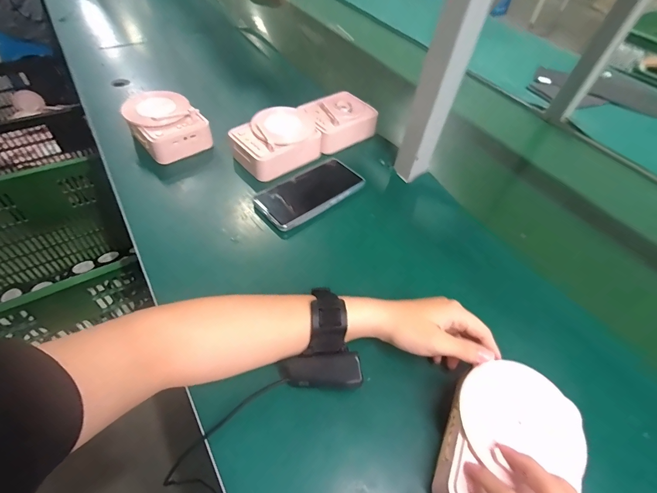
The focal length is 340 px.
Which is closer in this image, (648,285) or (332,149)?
(332,149)

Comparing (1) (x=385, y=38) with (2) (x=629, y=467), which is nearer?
(2) (x=629, y=467)

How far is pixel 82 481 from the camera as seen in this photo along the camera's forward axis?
2.716 ft

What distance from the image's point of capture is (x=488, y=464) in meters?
0.266

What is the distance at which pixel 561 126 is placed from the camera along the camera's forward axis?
74.4 cm

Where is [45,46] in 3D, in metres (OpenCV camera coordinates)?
(-1.167, -0.825, 1.395)

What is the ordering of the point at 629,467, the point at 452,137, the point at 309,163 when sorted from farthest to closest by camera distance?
the point at 452,137, the point at 309,163, the point at 629,467

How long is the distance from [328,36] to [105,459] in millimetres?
1560

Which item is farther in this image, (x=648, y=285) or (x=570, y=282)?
(x=570, y=282)

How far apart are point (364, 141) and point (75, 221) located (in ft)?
3.516

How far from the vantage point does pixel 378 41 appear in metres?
1.351

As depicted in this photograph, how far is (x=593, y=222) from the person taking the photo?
2.444 ft

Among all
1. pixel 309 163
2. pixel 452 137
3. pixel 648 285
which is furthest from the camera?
pixel 452 137

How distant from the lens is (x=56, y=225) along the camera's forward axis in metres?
1.120

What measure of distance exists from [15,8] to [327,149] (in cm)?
162.1

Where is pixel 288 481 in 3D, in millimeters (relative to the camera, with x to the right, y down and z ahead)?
(-36, 211, 303)

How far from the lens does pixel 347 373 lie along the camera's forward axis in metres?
0.319

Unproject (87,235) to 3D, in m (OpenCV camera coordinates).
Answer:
(-0.850, -0.038, 1.190)

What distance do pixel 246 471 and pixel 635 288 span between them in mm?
773

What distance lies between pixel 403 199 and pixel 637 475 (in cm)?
41.5

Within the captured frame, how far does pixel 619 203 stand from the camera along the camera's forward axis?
724mm

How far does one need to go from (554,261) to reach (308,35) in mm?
1183

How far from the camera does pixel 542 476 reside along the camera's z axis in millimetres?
239
